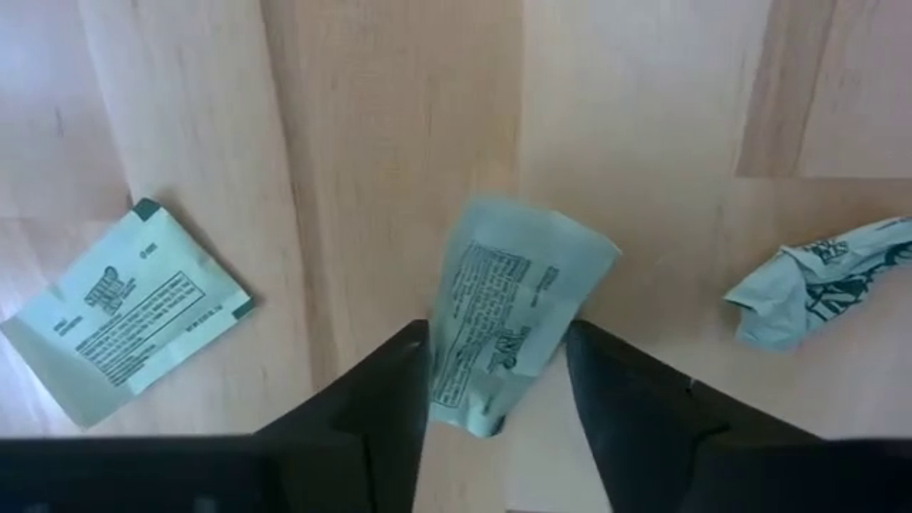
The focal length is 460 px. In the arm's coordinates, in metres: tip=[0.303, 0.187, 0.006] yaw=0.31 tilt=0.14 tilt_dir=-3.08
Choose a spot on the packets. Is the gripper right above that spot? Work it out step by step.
Packets: pixel (502, 314)
Spot straight below the gripper: (502, 341)
Gap right in the image ≈ 0.001 m
Gap up in the image ≈ 0.008 m
Image right, in the arm's axes = (cos(yaw), sin(yaw)) = (cos(0.31), sin(0.31)) = (0.952, 0.305)
Image up, in the arm's axes = (-sin(yaw), cos(yaw)) = (-0.305, 0.952)
Move = gap right × image right + gap up × image up = 0.001 × (0.952, 0.305) + 0.008 × (-0.305, 0.952) = (-0.001, 0.008) m
Target = tip + move = (0.303, 0.187) + (-0.001, 0.008) = (0.302, 0.195) m
Length of the move = √((-0.001)² + 0.008²) = 0.008 m
Lined up (within 0.02 m)? 0.008 < 0.02, so yes
